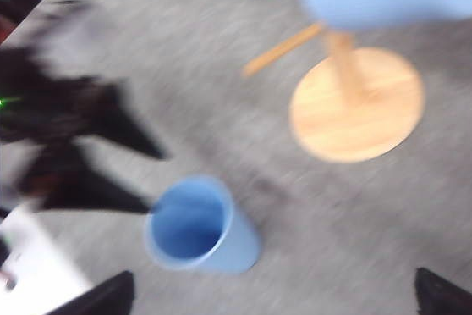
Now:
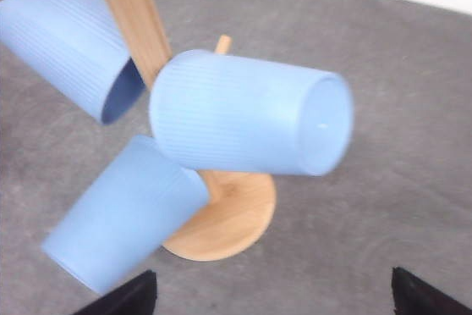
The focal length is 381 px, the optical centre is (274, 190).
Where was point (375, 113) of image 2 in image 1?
out of view
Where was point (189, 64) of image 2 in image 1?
out of view
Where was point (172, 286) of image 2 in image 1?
[303, 181]
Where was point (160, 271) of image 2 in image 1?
[294, 166]
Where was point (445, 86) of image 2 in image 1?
out of view
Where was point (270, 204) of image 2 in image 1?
[414, 115]
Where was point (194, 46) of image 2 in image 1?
out of view
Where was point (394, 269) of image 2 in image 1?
on the gripper
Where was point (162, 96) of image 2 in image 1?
out of view
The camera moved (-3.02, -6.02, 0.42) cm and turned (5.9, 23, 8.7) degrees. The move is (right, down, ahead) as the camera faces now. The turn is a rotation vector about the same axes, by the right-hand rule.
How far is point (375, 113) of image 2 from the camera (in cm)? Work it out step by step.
Match in image 1: out of view, so can't triangulate
Depth by eye ≈ 50.3 cm
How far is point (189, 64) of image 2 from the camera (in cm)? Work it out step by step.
Match in image 1: out of view, so can't triangulate
Depth by eye ≈ 23.4 cm
